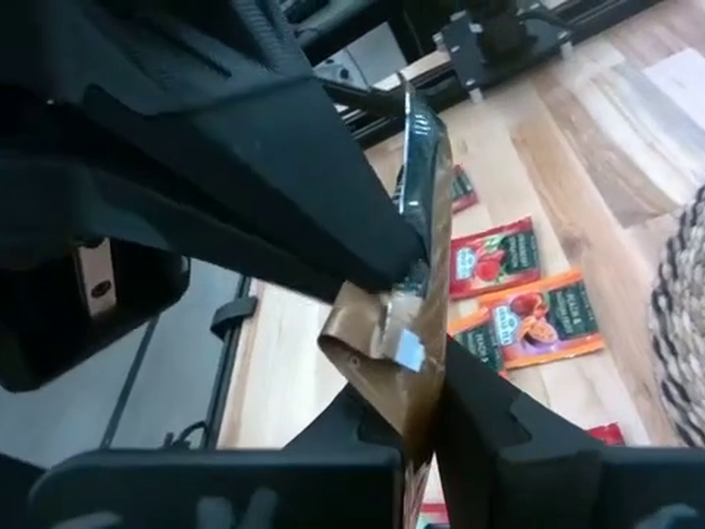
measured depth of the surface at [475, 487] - 6.6 centimetres
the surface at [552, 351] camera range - 30.3 centimetres
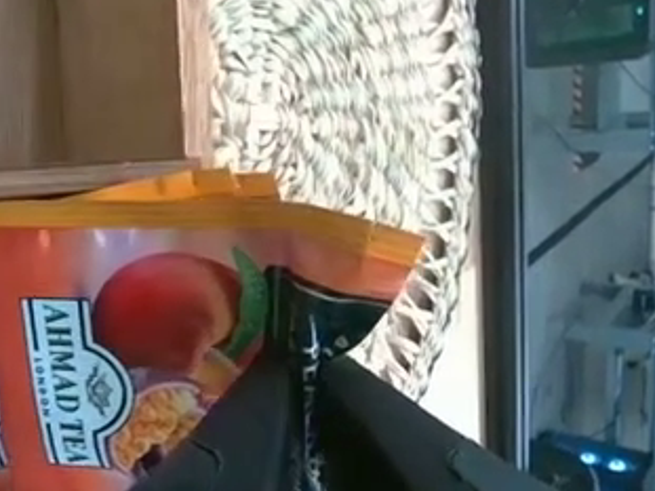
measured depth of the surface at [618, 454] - 316.2 centimetres
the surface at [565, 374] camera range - 343.8 centimetres
